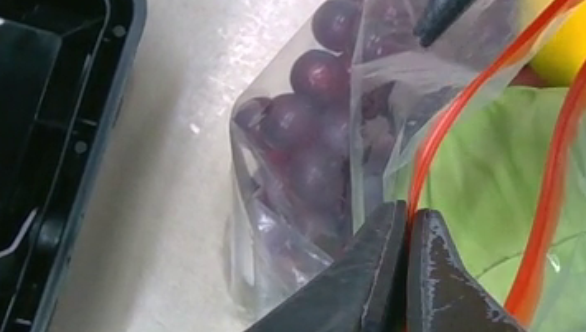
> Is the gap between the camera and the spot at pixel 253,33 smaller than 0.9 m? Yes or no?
yes
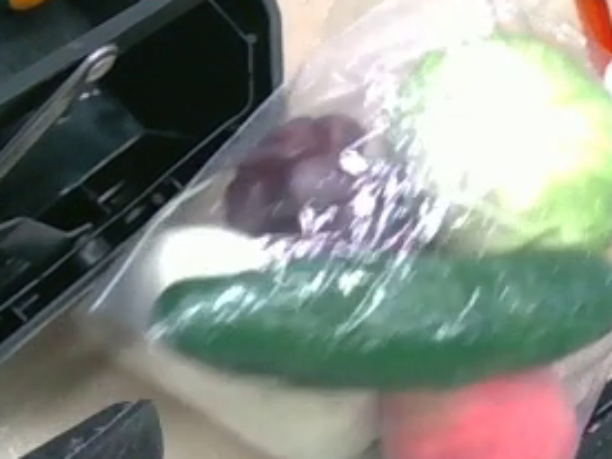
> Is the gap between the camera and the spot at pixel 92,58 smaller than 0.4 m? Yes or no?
yes
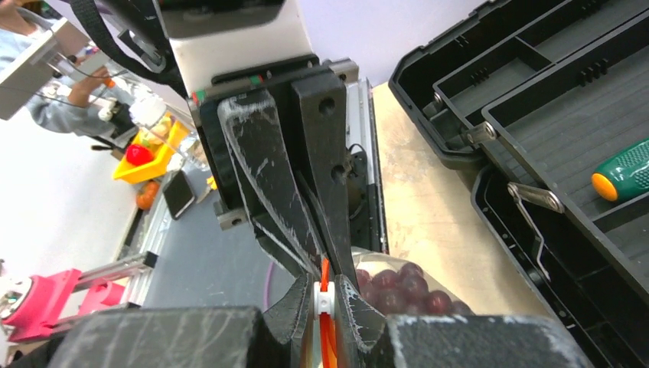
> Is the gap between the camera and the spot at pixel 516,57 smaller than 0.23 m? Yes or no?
no
